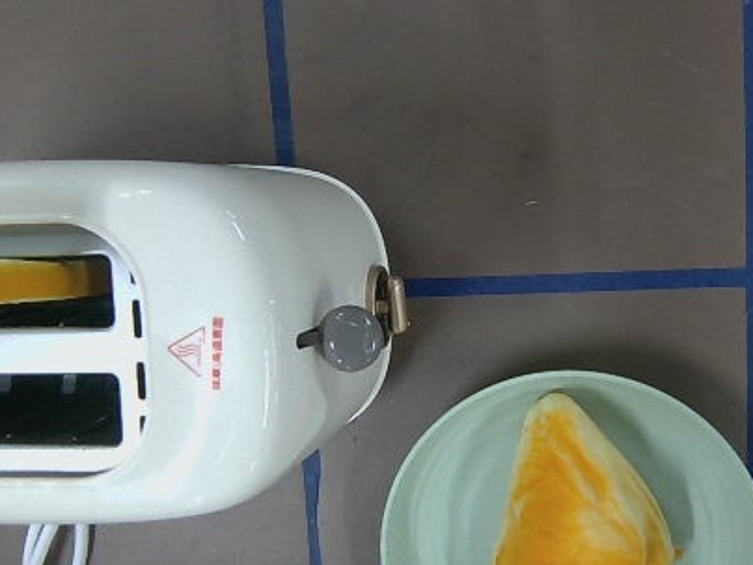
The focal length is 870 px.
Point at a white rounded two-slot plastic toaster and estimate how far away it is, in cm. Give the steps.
Pixel: (163, 390)
Edges: (152, 163), (152, 517)
Size in the image = 517 - 163 = 354 px
Real size ≈ 12.4 cm
Depth = focal length × real size / size in the image = 870 × 12.4 / 354 = 30.5 cm
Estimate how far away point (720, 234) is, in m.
0.436
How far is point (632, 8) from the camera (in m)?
0.424
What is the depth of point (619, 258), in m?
0.442
